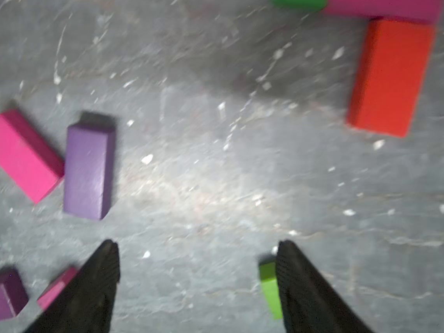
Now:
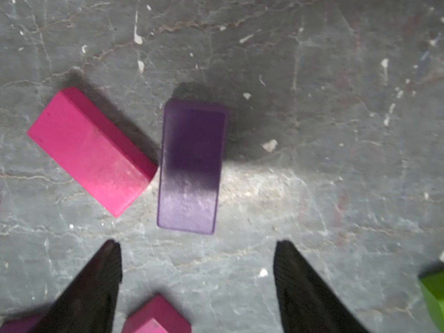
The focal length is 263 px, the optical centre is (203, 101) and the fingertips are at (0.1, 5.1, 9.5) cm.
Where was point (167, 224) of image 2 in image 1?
[71, 213]
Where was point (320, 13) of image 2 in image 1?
[176, 69]
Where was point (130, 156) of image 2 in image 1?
[46, 161]
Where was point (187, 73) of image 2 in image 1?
[90, 105]
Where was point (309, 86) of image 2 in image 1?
[171, 118]
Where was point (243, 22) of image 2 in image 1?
[125, 72]
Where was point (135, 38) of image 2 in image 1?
[55, 79]
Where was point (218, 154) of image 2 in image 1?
[102, 164]
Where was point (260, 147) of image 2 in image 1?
[140, 160]
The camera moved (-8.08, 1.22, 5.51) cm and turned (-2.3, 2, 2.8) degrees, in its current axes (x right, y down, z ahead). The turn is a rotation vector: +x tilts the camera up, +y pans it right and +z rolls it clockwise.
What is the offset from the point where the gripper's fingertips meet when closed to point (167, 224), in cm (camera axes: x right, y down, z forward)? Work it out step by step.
Match in image 1: (71, 213)
Lens distortion: small
With the camera's turn undone = (71, 213) rotated by (2.3, -2, -2.8) degrees = (67, 209)
Parallax in x = 67 − 167 = -100 px
Pixels from centre = 67 − 203 = -136 px
Depth = (focal length × move right − pixels from centre × move ahead) / parallax = (263 × (-8.08) − (-136) × 5.51) / (-100) = (-2125.04 − (-749.36)) / (-100) = -1375.68 / (-100) = 13.8 cm
Right of the camera ≈ -1.9 cm
Down from the camera ≈ 6.0 cm
From the fingertips = (right, down, depth) − fingertips = (-1.9, 6.0, 13.8) − (0.1, 5.1, 9.5) = (-2.0, 0.9, 4.3) cm
Between the fingers? no
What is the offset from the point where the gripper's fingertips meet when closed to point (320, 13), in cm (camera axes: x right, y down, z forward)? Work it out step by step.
Match in image 1: (176, 69)
Lens distortion: small
With the camera's turn undone = (176, 69) rotated by (2.3, -2, -2.8) degrees = (165, 60)
Parallax in x = 165 − 320 = -155 px
Pixels from centre = 165 − 203 = -38 px
Depth = (focal length × move right − pixels from centre × move ahead) / parallax = (263 × (-8.08) − (-38) × 5.51) / (-155) = (-2125.04 − (-209.38)) / (-155) = -1915.66 / (-155) = 12.4 cm
Right of the camera ≈ 5.5 cm
Down from the camera ≈ -3.9 cm
From the fingertips = (right, down, depth) − fingertips = (5.5, -3.9, 12.4) − (0.1, 5.1, 9.5) = (5.4, -9.0, 2.9) cm
Between the fingers? no
